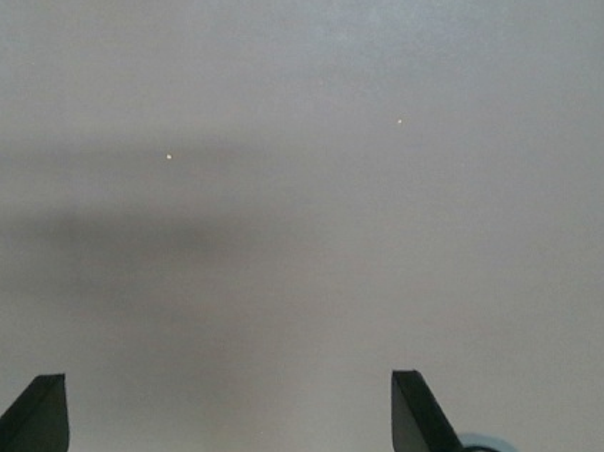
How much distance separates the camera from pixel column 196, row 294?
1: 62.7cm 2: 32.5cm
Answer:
1
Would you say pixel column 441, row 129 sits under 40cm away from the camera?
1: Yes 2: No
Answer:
2
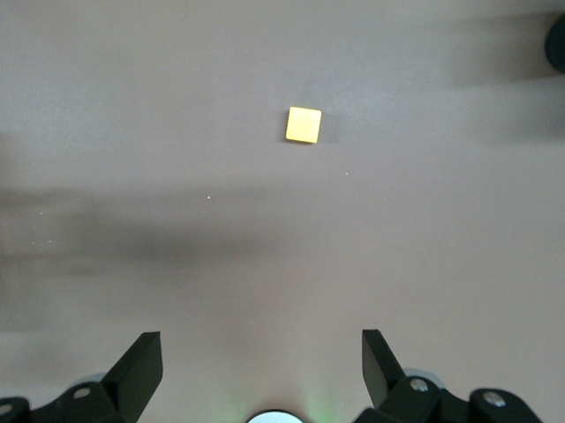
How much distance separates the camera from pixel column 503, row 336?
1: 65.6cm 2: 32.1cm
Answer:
1
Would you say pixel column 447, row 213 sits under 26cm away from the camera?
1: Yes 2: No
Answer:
2
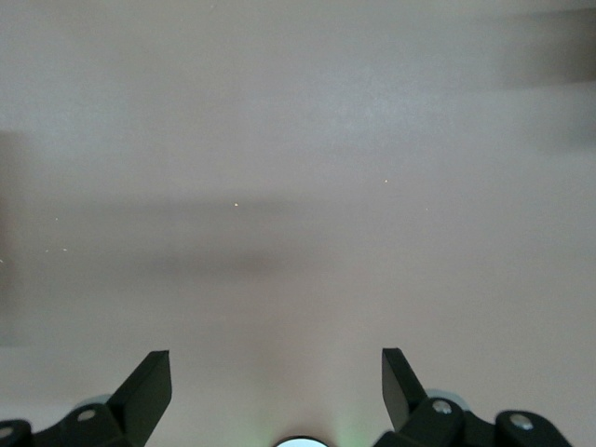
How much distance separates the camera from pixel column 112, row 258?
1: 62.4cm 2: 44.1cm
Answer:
1
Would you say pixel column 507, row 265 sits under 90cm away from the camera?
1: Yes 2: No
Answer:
1
